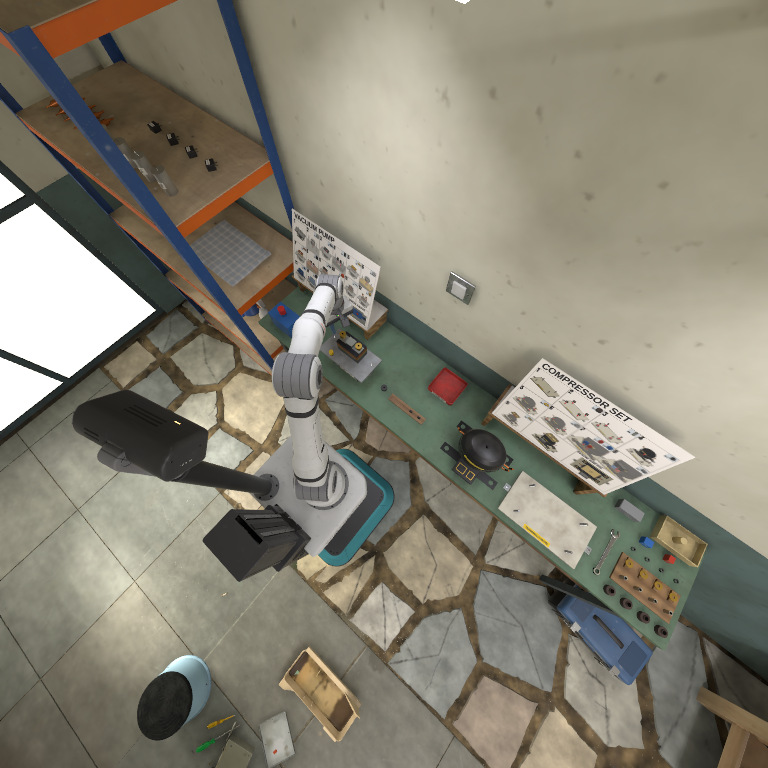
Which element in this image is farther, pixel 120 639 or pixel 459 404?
pixel 120 639

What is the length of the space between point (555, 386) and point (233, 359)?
2112mm

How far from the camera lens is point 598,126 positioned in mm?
493

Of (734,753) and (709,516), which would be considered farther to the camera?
(734,753)

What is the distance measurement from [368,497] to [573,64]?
5.512 ft

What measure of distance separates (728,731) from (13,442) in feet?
14.19

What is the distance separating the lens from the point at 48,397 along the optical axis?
2186 millimetres

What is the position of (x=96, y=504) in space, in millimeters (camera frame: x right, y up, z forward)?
(-1743, -730, 1965)

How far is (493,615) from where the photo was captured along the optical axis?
1751 mm

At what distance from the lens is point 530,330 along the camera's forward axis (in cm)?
91.2

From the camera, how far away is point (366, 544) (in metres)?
1.89

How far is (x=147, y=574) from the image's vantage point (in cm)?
182.7

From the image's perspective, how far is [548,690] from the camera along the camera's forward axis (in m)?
1.63

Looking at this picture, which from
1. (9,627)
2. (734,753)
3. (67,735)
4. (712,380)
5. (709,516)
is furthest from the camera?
(9,627)

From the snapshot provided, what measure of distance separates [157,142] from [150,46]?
33.4 cm

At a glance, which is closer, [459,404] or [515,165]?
[515,165]

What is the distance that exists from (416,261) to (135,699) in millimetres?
2461

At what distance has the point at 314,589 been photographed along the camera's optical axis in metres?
1.81

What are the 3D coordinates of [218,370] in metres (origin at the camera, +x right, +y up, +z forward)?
(-1.170, 0.095, 2.291)

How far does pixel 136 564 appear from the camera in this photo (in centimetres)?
184.6

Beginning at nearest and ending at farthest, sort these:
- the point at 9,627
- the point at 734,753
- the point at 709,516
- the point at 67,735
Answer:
the point at 709,516, the point at 734,753, the point at 67,735, the point at 9,627

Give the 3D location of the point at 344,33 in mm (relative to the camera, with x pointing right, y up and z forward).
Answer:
(-78, 694, 642)

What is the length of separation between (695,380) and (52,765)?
3.00 m
